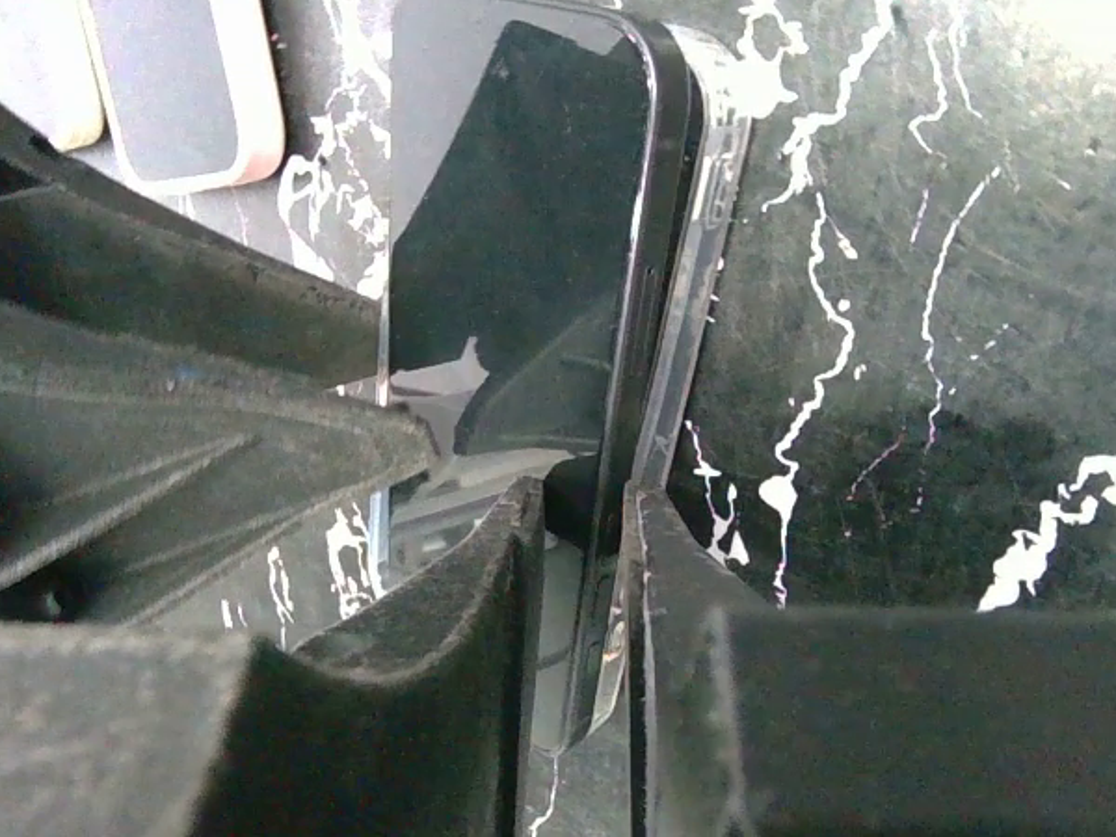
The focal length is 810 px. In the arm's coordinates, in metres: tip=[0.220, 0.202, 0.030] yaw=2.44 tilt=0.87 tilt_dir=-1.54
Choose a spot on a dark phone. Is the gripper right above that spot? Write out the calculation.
Dark phone: pixel (545, 129)
Where the gripper would land: (583, 494)
Error right in the image ≈ 0.000 m
Error up in the image ≈ 0.064 m
Image right, in the arm's axes = (cos(yaw), sin(yaw)) = (cos(2.44), sin(2.44)) = (-0.764, 0.645)
Image up, in the arm's axes = (-sin(yaw), cos(yaw)) = (-0.645, -0.764)
Move = error right × image right + error up × image up = 0.000 × (-0.764, 0.645) + 0.064 × (-0.645, -0.764) = (-0.041, -0.049) m
New position = tip + move = (0.220, 0.202) + (-0.041, -0.049) = (0.179, 0.153) m
Length of the move = √((-0.041)² + (-0.049)²) = 0.064 m
Lined up (within 0.02 m)? 0.064 ≥ 0.02, so no
